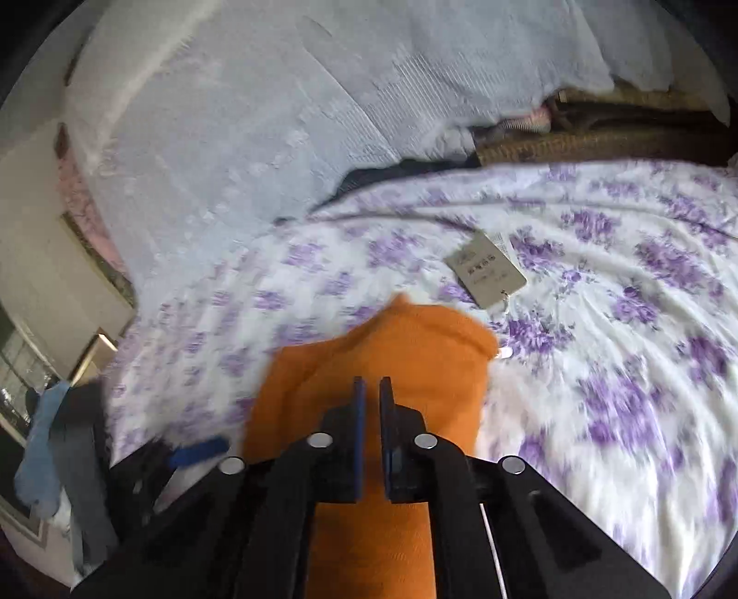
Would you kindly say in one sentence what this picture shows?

It shows a black gripper positioned over an orange piece of fabric with a tag, on a purple floral sheet.

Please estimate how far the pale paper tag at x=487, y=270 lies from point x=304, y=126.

0.475 metres

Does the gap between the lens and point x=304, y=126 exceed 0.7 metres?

no

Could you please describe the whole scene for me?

A dark two-fingered gripper reaches over an orange fabric item lying on a white sheet with purple flowers. A small tag lies on or beside the fabric, and a pale, textured cloth is draped behind the bed-like surface. On the left there are a light wall and some blue fabric, partly out of focus.

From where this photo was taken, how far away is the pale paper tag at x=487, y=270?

0.246 metres

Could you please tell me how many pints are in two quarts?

Four pints.

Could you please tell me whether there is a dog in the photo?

No, there isn't.

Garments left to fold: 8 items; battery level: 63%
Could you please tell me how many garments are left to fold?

There are 8 items left to fold.

